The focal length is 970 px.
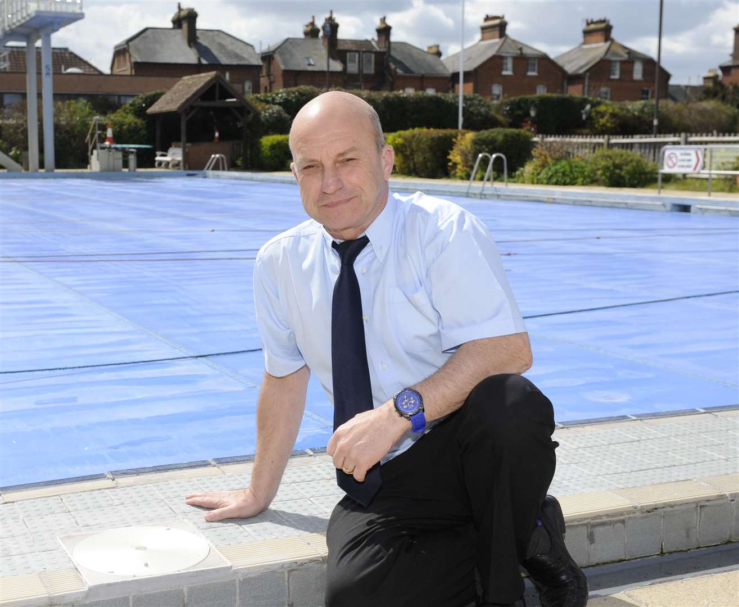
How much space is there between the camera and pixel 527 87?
67.5 metres

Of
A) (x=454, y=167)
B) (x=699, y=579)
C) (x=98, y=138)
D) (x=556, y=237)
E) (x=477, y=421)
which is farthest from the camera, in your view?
(x=98, y=138)

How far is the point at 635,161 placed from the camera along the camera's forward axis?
22.9 metres

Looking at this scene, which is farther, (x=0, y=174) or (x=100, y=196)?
(x=0, y=174)

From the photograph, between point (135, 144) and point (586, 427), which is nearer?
point (586, 427)

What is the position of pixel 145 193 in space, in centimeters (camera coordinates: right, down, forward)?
(-522, -257, 2264)

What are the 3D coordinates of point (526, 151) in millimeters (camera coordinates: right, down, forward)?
(4402, -4268, 27328)

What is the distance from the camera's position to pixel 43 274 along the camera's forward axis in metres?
9.38

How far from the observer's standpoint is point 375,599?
240 centimetres

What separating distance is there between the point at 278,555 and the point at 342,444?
20.3 inches

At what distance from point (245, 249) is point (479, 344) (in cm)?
917

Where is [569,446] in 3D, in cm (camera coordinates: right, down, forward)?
(78, 56, 379)

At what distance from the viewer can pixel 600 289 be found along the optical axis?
28.7 ft

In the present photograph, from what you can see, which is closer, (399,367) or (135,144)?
(399,367)

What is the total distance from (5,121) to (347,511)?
35855 mm

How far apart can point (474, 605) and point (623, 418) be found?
6.37 ft

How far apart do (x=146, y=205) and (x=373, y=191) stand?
16700 millimetres

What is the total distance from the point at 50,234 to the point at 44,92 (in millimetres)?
21019

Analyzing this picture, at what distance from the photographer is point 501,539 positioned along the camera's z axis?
2.34m

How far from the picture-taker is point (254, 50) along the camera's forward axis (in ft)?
216

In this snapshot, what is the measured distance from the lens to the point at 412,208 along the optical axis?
2.70 metres

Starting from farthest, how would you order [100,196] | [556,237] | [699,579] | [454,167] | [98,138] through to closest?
1. [98,138]
2. [454,167]
3. [100,196]
4. [556,237]
5. [699,579]

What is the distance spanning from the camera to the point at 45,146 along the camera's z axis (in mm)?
31766
